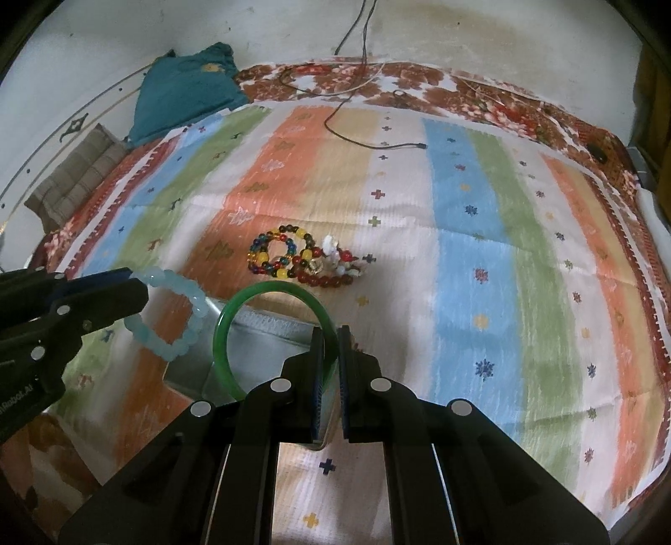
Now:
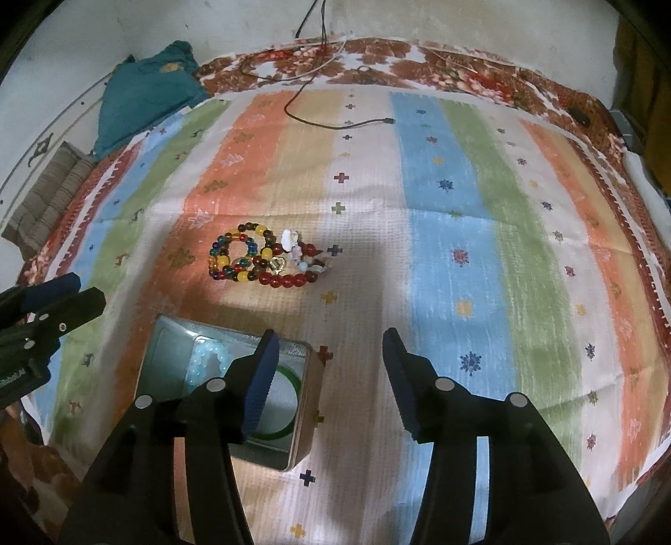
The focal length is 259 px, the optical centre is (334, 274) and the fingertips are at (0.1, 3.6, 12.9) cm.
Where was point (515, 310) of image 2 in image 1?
[525, 328]
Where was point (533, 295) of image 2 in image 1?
[542, 316]
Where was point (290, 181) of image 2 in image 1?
[330, 192]
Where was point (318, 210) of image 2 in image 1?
[355, 221]
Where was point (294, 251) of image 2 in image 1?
[332, 256]
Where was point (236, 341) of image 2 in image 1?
[271, 332]
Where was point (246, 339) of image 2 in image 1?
[282, 330]
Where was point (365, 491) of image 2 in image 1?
[382, 483]
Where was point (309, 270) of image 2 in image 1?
[347, 274]
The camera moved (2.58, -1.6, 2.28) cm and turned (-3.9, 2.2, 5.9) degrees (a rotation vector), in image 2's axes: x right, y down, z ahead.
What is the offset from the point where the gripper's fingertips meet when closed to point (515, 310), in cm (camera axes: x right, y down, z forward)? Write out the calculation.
In image 1: (525, 328)
Lens distortion: large, but it has little effect on this depth
Corrected for the turn = (525, 328) rotated by (3.9, -2.2, -5.9) degrees = (512, 290)
Shift in y = 290 - 310 = -20 px
Pixels from centre = 290 - 274 = 16 px
Depth = (focal length * move down - pixels from centre * move ahead) / shift = (259 * (-1.6) - 16 * 2.28) / (-20) = (-414.4 - 36.48) / (-20) = -450.88 / (-20) = 22.5 cm
Right of the camera: about 19.3 cm
Down from the camera: about 3.9 cm
From the fingertips = (right, down, depth) - fingertips = (19.3, 3.9, 22.5) - (0.1, 3.6, 12.9) = (19.2, 0.3, 9.6) cm
Between the fingers? no
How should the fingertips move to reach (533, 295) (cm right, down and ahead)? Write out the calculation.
In image 1: (542, 316)
Lens distortion: large, but it has little effect on this depth
Corrected for the turn = (542, 316) rotated by (3.9, -2.2, -5.9) degrees = (527, 277)
Shift in y = 277 - 295 = -18 px
Pixels from centre = 277 - 274 = 3 px
Depth = (focal length * move down - pixels from centre * move ahead) / shift = (259 * (-1.6) - 3 * 2.28) / (-18) = (-414.4 - 6.84) / (-18) = -421.24 / (-18) = 23.4 cm
Right of the camera: about 23.1 cm
Down from the camera: about 2.5 cm
From the fingertips = (right, down, depth) - fingertips = (23.1, 2.5, 23.4) - (0.1, 3.6, 12.9) = (23.0, -1.1, 10.5) cm
Between the fingers? no
